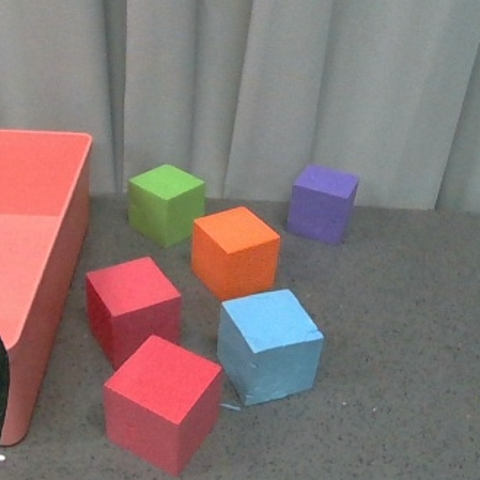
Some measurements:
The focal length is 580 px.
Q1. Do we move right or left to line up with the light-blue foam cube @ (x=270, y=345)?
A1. Right.

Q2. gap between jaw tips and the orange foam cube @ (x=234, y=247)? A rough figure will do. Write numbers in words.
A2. Four hundred thirty millimetres.

